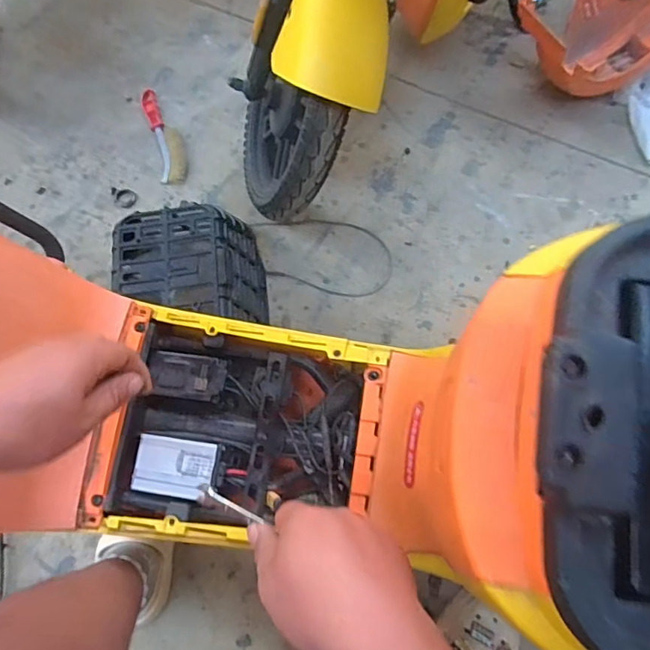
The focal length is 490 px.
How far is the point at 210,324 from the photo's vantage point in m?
0.621

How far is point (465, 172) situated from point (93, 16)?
3.103 feet

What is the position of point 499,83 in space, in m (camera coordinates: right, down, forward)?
(0.397, -0.539, 1.152)

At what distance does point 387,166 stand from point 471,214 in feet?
0.658

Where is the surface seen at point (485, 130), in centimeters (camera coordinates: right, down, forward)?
(35.3, -42.0, 110.7)

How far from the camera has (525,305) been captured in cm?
27.7

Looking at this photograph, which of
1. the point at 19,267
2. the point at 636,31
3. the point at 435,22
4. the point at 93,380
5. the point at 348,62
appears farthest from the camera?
the point at 636,31

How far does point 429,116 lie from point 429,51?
0.167m

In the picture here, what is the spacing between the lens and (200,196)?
1033mm

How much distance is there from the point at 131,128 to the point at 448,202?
68.7 cm

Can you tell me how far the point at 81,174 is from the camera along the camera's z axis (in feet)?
3.504

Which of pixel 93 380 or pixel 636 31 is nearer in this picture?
pixel 93 380

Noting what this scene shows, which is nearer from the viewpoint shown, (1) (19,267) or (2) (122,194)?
(1) (19,267)

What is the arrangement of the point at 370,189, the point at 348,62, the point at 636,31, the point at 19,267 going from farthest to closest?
the point at 636,31, the point at 370,189, the point at 348,62, the point at 19,267

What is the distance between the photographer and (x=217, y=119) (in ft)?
3.661

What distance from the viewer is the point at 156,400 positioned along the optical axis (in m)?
0.624

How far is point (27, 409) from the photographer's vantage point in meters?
0.272

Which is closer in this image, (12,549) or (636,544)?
(636,544)

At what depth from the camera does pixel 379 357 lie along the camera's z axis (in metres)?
0.585

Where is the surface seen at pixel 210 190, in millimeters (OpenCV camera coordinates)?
(-232, -270, 1045)

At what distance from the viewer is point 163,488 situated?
1.855 ft

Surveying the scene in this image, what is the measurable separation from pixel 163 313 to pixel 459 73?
36.01 inches

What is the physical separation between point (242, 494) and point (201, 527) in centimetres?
5.8
